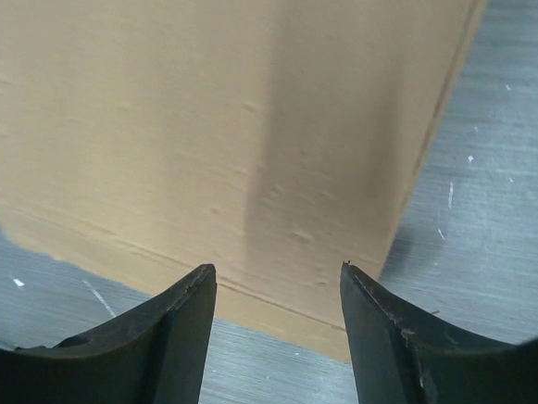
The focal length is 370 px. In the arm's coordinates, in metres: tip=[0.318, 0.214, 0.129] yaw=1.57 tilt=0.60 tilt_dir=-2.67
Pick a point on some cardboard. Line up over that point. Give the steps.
Cardboard: at (249, 136)
Going straight down, the gripper lands at: (298, 238)
Gap right in the picture ≈ -0.027 m
Gap up in the picture ≈ 0.049 m
Picture right, in the arm's axes = (cos(yaw), sin(yaw)) = (cos(1.57), sin(1.57)) = (0.001, 1.000)
Picture up, in the arm's axes = (-sin(yaw), cos(yaw)) = (-1.000, 0.001)
Move = gap right × picture right + gap up × picture up = -0.027 × (0.001, 1.000) + 0.049 × (-1.000, 0.001) = (-0.049, -0.027) m
Target = tip + move = (0.318, 0.214) + (-0.049, -0.027) = (0.269, 0.187) m
Distance to move = √((-0.049)² + (-0.027)²) = 0.056 m
Lined up to begin with (within 0.02 m)? 0.056 ≥ 0.02, so no
